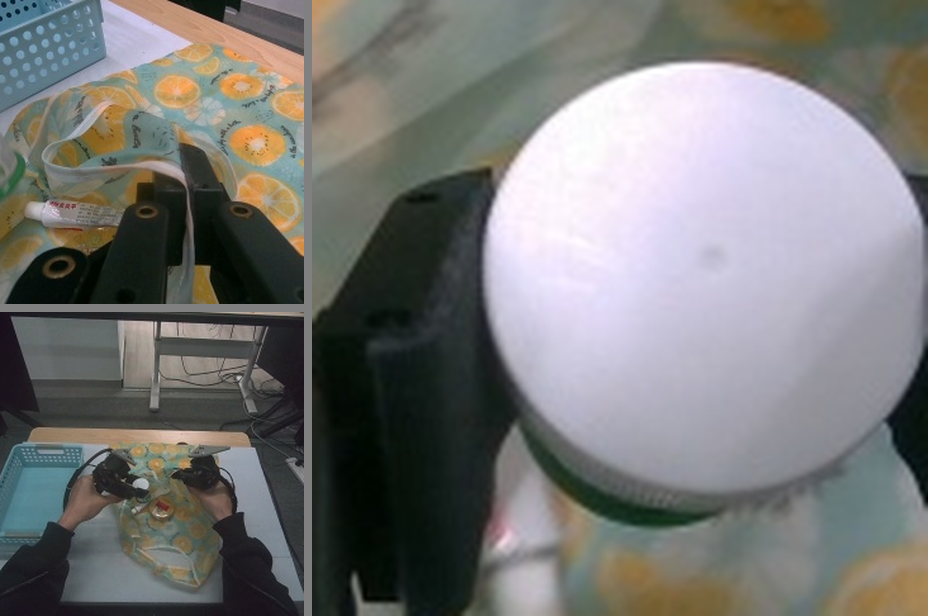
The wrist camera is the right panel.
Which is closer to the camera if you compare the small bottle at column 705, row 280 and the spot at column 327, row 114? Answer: small bottle at column 705, row 280
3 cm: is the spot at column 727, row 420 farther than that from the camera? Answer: yes
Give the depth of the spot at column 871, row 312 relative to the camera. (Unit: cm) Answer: 8.2
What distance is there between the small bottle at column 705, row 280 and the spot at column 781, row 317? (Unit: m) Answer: 0.007
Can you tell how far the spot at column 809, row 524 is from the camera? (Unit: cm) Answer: 22.7
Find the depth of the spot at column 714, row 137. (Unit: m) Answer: 0.085
